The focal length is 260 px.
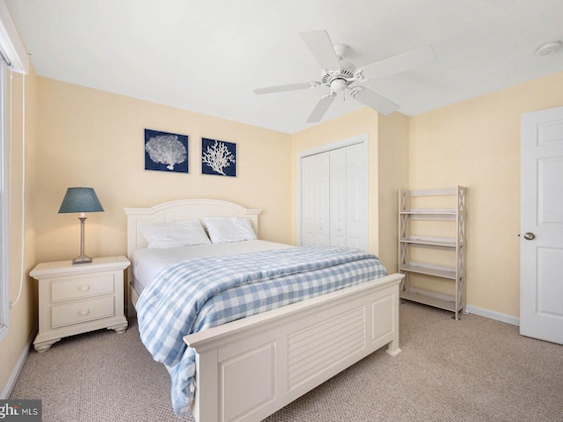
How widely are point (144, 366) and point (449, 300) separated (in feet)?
10.4

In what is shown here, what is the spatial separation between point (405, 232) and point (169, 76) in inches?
128

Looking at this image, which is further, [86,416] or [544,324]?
[544,324]

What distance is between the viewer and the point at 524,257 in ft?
7.80

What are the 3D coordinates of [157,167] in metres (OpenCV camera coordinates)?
(-1.48, -0.52, 3.20)

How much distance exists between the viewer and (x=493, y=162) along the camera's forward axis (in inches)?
109

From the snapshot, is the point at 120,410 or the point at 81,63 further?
the point at 81,63

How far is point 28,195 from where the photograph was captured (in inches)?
88.9

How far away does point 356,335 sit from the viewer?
1.79m

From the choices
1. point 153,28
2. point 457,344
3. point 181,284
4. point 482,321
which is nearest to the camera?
point 181,284

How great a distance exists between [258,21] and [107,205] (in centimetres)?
240

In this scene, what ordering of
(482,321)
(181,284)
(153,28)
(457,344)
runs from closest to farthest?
(181,284) < (153,28) < (457,344) < (482,321)

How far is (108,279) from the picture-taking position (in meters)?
2.45

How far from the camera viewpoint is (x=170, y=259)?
221 cm

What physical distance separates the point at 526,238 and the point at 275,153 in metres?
3.24

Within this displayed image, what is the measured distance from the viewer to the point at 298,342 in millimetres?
1490

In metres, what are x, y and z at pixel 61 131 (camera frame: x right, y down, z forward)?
(-2.17, -0.79, 2.69)

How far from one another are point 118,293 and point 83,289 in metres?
0.27

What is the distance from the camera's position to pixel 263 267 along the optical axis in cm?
165

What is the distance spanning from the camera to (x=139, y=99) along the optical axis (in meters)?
3.08

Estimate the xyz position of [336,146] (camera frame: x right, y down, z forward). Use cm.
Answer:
(77, -90, 363)

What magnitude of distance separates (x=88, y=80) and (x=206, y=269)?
95.8 inches

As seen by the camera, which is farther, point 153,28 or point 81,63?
point 81,63
